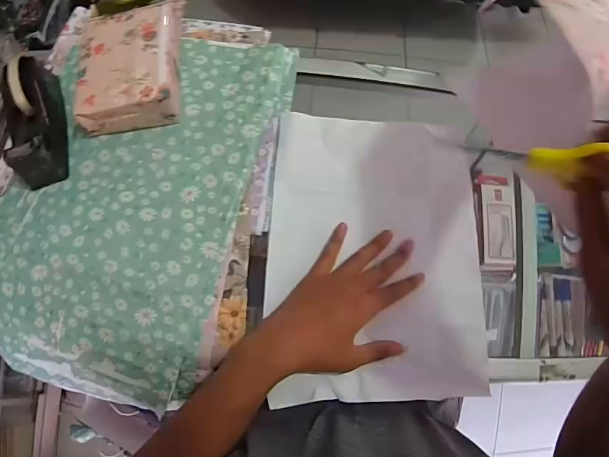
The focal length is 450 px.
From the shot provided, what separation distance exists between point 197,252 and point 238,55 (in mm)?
263

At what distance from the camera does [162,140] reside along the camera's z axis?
509 millimetres

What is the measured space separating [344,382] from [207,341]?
0.485ft

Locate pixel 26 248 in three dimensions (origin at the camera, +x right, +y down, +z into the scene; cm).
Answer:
(-33.0, 3.0, 45.4)

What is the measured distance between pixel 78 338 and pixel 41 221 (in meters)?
0.151

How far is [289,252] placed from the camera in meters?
0.470

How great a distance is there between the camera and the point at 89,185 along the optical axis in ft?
1.615

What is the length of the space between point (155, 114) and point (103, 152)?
8.8 cm

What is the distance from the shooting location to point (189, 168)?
495mm

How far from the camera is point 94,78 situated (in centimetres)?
46.5

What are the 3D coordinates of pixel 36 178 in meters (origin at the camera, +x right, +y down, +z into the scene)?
(-0.320, -0.056, 0.461)

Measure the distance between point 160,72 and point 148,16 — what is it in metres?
0.095

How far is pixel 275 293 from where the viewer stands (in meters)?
0.454

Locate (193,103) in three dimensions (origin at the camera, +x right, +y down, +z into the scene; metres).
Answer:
(-0.138, -0.155, 0.524)

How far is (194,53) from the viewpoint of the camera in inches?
21.53

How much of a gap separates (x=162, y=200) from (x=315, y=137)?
7.52 inches

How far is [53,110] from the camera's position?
0.485 meters

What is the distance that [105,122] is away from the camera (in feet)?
1.586
